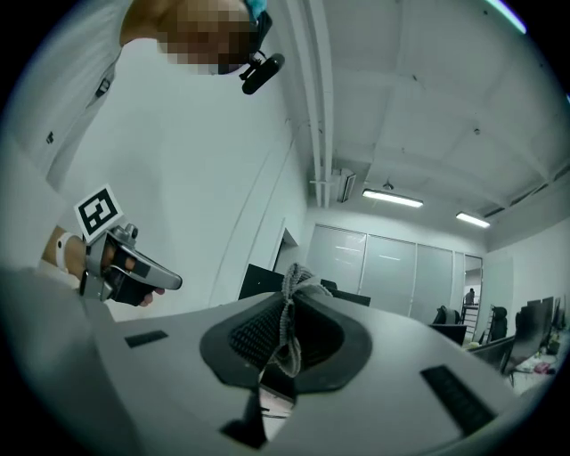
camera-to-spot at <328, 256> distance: 2.8m
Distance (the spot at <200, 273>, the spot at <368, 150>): 3.1m
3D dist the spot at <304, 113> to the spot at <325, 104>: 0.7m
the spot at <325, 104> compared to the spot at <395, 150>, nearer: the spot at <325, 104>
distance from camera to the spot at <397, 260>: 2.4m
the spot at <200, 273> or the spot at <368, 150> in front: the spot at <200, 273>
